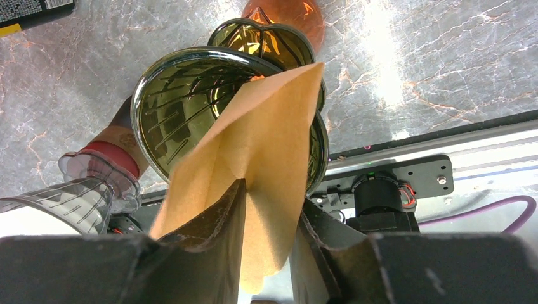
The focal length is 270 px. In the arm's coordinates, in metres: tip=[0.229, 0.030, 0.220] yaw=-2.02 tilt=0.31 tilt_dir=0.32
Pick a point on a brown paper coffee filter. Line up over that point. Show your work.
Brown paper coffee filter: at (252, 147)
Where the gripper would land: (304, 57)
Error right in the image ≈ -0.002 m
Error up in the image ≈ 0.034 m, ignoring height (the point only appears below the landing spot because of the viewpoint)
Image right, in the arm's axes = (cos(yaw), sin(yaw)) = (cos(-2.02), sin(-2.02)) = (-0.434, -0.901)
Image up, in the arm's axes = (-sin(yaw), cos(yaw)) = (0.901, -0.434)
Move = error right × image right + error up × image up = -0.002 × (-0.434, -0.901) + 0.034 × (0.901, -0.434) = (0.032, -0.013) m
Target = tip + move = (0.229, 0.030) + (0.032, -0.013) = (0.261, 0.017) m
Length of the move = √(0.032² + (-0.013)²) = 0.035 m
Already lined up (within 0.02 m)? 0.035 ≥ 0.02, so no
